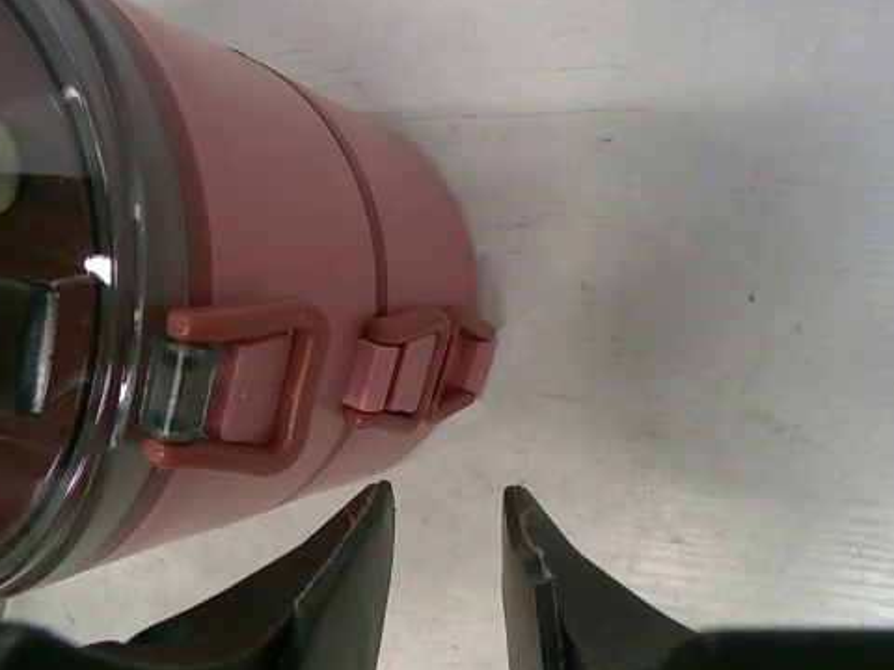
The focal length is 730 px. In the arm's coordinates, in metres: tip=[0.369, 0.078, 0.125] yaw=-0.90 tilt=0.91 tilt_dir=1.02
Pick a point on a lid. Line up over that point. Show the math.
Lid: at (12, 293)
Going straight down, the gripper lands at: (590, 453)
Offset right in the image ≈ -0.060 m
Offset up in the image ≈ 0.040 m
Image right, in the arm's axes = (cos(yaw), sin(yaw)) = (cos(-0.90), sin(-0.90)) = (0.622, -0.783)
Image up, in the arm's axes = (-sin(yaw), cos(yaw)) = (0.783, 0.622)
Move = offset right · image right + offset up · image up = -0.060 · (0.622, -0.783) + 0.040 · (0.783, 0.622) = (-0.006, 0.072) m
Goal = tip + move = (0.369, 0.078) + (-0.006, 0.072) = (0.363, 0.150) m
Distance to move = √((-0.006)² + 0.072²) = 0.072 m
Lined up before moving (within 0.02 m)? 0.072 ≥ 0.02, so no
